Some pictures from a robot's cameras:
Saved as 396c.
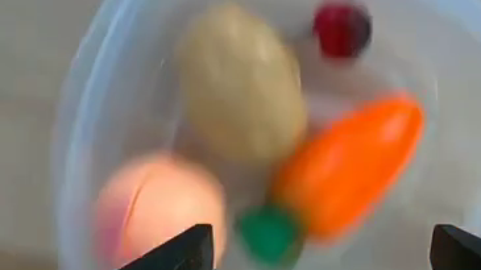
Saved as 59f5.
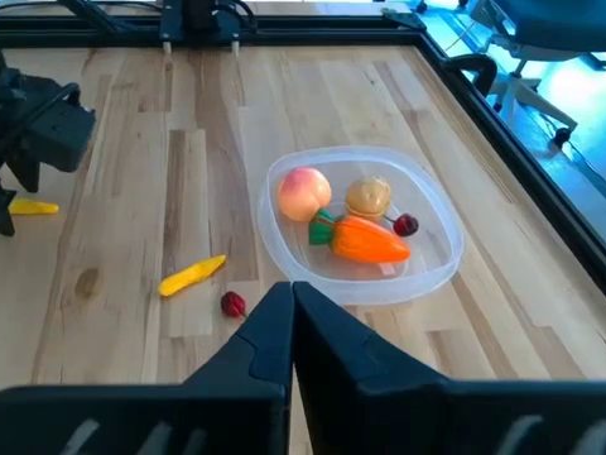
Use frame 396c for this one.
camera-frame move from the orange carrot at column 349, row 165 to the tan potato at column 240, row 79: 39 millimeters to the left, 27 millimeters up and 25 millimeters back
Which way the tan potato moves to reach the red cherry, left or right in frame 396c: right.
